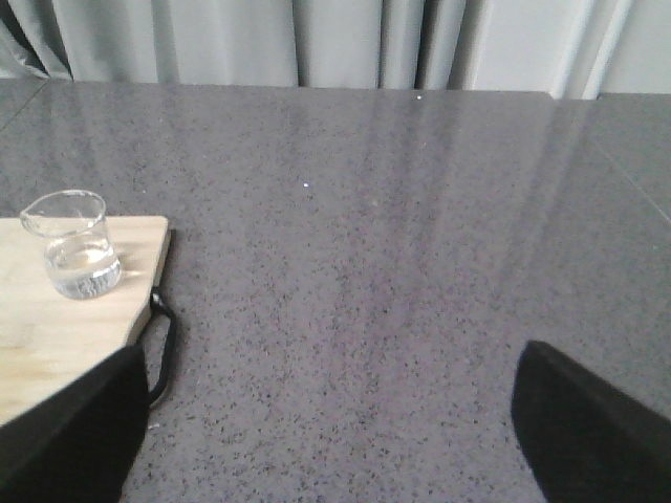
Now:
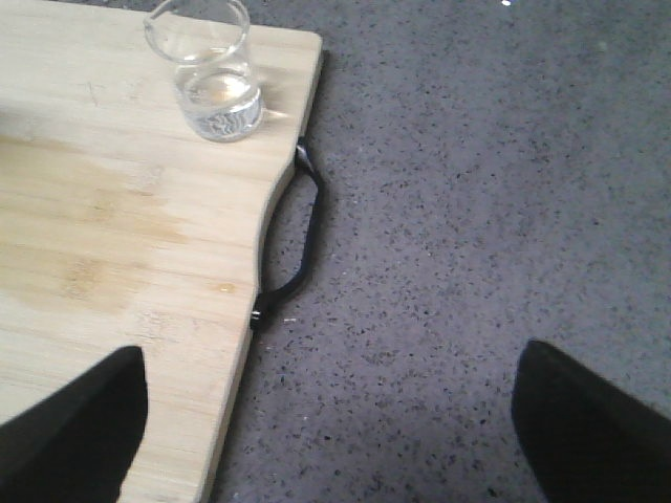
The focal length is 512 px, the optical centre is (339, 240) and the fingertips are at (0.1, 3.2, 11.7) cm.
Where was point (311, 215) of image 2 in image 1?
[166, 342]
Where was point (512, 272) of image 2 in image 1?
[330, 355]
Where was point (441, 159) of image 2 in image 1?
[270, 288]
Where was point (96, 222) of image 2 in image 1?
out of view
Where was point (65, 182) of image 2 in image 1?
out of view
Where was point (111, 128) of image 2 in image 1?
out of view
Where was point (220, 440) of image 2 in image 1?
out of view
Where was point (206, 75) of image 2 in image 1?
[72, 251]
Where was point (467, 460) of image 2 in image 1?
[311, 498]
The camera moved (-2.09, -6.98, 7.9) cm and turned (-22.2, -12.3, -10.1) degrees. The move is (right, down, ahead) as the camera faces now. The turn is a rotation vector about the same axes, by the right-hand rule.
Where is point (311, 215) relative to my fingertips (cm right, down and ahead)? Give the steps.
Same point in image 1: (166, 342)
Lens distortion: small
Corrected for the turn = (166, 342) rotated by (22.2, 12.3, 10.1) degrees = (285, 120)
Shift in y = 120 − 215 = -95 px
Pixels from centre = 120 − 240 = -120 px
Depth = (focal length × move down − pixels from centre × move ahead) / shift = (512 × (-6.98) − (-120) × 7.9) / (-95) = (-3573.76 − (-948)) / (-95) = -2625.76 / (-95) = 27.6 cm
Right of the camera = (x − centre x) × depth / focal length = (311 − 339) × 27.6 / 512 = -1.5 cm
Down from the camera = (y − centre y) × depth / focal length = (215 − 240) × 27.6 / 512 = -1.3 cm
Offset = (right, down, depth) − fingertips = (-1.5, -1.3, 27.6) − (0.1, 3.2, 11.7) = (-1.6, -4.5, 15.9) cm
Between the fingers? no
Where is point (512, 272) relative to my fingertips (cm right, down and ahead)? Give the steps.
Same point in image 1: (330, 355)
Lens distortion: small
Corrected for the turn = (330, 355) rotated by (22.2, 12.3, 10.1) degrees = (439, 161)
Shift in y = 161 − 272 = -111 px
Pixels from centre = 161 − 240 = -79 px
Depth = (focal length × move down − pixels from centre × move ahead) / shift = (512 × (-6.98) − (-79) × 7.9) / (-111) = (-3573.76 − (-624.1)) / (-111) = -2949.66 / (-111) = 26.6 cm
Right of the camera = (x − centre x) × depth / focal length = (512 − 339) × 26.6 / 512 = 9.0 cm
Down from the camera = (y − centre y) × depth / focal length = (272 − 240) × 26.6 / 512 = 1.7 cm
Offset = (right, down, depth) − fingertips = (9.0, 1.7, 26.6) − (0.1, 3.2, 11.7) = (8.9, -1.5, 14.9) cm
Between the fingers? no
